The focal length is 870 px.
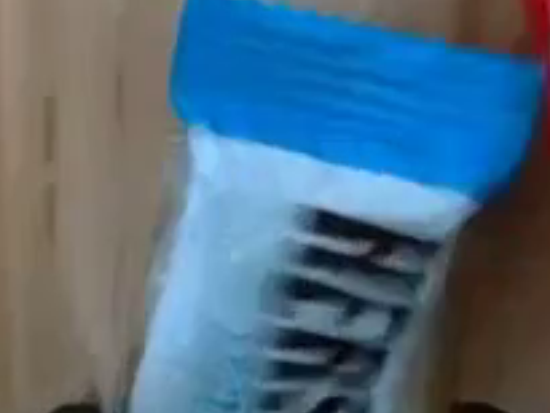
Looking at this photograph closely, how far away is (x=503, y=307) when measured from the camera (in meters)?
0.11

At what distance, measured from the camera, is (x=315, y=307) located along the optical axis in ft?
0.29

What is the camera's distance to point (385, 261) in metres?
0.09

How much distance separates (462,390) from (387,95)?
0.163 ft

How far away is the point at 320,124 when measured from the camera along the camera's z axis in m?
0.08

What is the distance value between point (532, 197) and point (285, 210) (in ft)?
0.12

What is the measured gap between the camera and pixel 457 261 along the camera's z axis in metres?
0.11

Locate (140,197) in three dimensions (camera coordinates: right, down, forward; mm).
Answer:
(-15, -1, 97)

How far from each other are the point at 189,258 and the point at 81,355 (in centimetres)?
2.5

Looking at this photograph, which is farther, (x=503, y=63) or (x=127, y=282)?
(x=127, y=282)

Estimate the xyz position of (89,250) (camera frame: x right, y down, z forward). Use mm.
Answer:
(-21, 5, 99)

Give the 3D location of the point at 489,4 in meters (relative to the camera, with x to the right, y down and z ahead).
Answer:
(0.022, -0.021, 0.096)

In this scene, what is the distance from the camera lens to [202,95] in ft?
0.26

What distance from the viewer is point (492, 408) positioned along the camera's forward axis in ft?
0.34

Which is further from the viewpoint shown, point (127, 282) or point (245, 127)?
point (127, 282)

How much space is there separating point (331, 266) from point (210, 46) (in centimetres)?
2.4

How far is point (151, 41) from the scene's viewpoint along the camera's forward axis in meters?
0.09

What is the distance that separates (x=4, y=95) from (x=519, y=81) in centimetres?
5.1

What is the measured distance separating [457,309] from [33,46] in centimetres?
5.9

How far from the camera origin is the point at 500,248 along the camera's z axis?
0.348 feet
